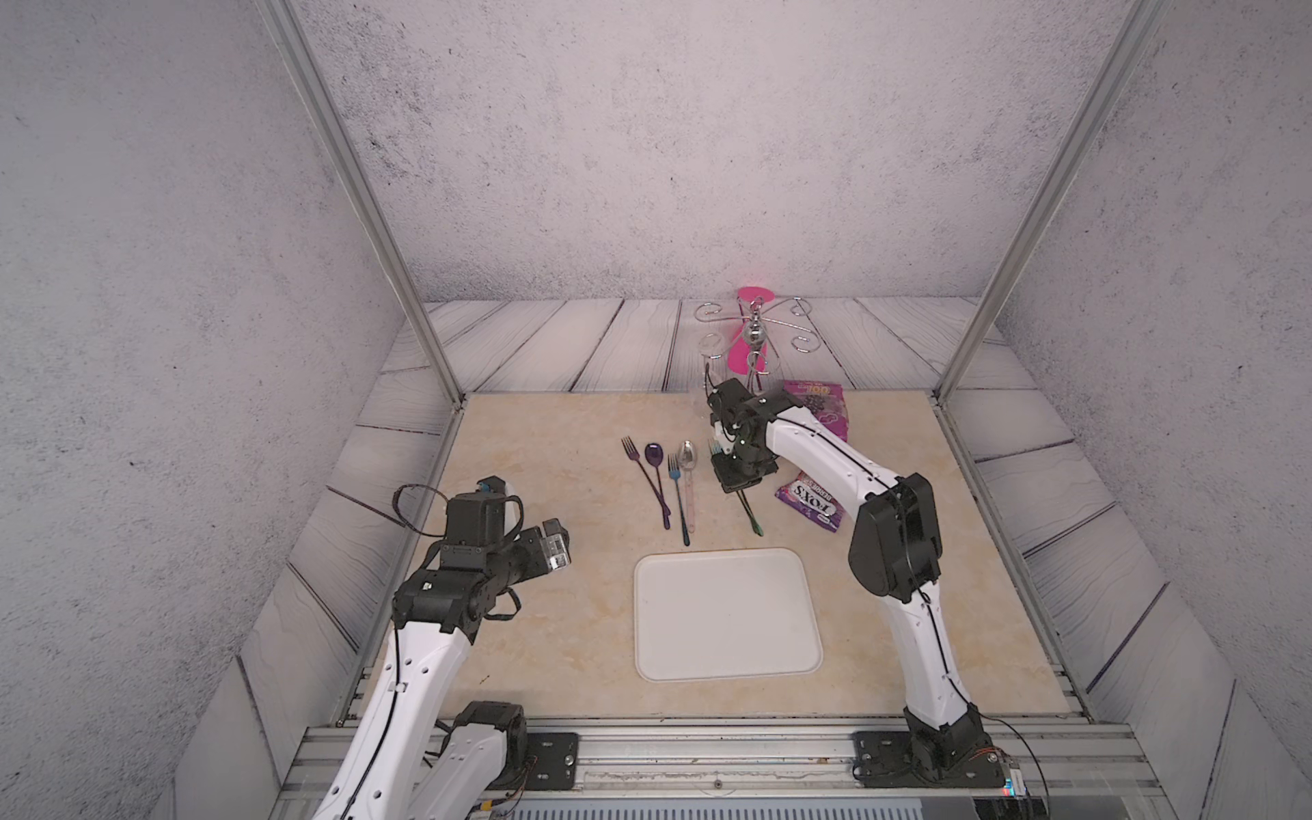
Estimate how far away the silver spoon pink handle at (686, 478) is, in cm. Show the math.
Physical size ~ 17.0 cm
Edges: (686, 439), (686, 518)
Size in the image = 518 - 439 = 79 px
Focal length ~ 520 px
Distance from the camera = focal length * physical size / size in the image = 520 * 17.0 / 79 = 111.9 cm
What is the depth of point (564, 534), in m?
0.730
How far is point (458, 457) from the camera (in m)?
1.130
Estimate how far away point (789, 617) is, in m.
0.876
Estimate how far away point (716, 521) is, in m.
1.014
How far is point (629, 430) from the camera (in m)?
1.176
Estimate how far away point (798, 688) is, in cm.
81.5
